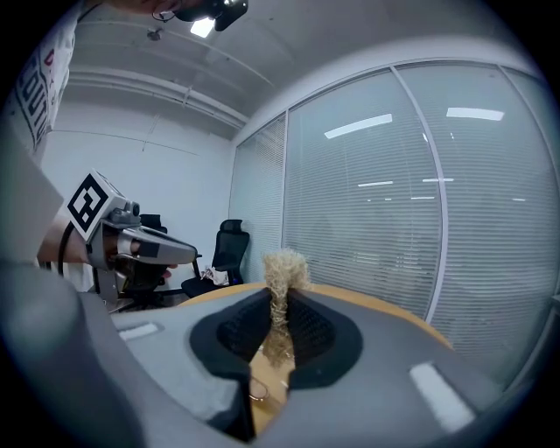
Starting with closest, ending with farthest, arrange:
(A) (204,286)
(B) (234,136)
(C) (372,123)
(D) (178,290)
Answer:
(C) (372,123) → (A) (204,286) → (D) (178,290) → (B) (234,136)

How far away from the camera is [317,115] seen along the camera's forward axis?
3.235 ft

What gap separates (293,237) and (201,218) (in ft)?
4.78

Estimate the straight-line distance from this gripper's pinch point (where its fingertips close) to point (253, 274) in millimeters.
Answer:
1477

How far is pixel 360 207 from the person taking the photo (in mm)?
741

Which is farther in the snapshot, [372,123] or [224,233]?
[224,233]

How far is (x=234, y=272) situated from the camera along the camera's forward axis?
1.32 metres

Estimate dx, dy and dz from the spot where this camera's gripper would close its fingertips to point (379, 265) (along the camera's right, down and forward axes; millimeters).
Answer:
(568, 193, 530)

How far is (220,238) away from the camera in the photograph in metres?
1.62

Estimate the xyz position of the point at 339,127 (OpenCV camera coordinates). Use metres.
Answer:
(0.453, -0.734, 0.843)

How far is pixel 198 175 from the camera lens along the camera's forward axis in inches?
69.06

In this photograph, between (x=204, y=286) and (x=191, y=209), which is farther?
(x=191, y=209)

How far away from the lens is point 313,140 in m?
1.01

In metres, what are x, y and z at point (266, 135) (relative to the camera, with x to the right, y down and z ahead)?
(-0.181, -1.085, 1.469)

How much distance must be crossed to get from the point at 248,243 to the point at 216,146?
1.76 meters

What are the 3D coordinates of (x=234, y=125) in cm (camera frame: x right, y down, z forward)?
(-78.2, -164.6, 189.0)

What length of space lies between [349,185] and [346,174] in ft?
0.26

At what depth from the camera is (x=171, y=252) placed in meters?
0.14

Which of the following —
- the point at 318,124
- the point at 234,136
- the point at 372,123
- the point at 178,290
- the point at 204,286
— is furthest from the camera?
the point at 234,136

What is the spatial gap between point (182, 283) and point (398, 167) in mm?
2039

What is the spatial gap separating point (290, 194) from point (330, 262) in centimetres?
65.2

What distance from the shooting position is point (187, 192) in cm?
165.2

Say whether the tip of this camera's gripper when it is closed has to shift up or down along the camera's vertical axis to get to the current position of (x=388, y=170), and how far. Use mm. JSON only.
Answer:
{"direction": "up", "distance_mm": 361}

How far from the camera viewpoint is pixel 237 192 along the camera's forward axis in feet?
5.97

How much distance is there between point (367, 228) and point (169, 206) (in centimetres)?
218.4

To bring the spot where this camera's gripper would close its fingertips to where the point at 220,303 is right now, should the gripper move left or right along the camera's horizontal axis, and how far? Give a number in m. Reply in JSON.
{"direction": "left", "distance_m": 0.033}

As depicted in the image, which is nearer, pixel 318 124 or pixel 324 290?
pixel 324 290
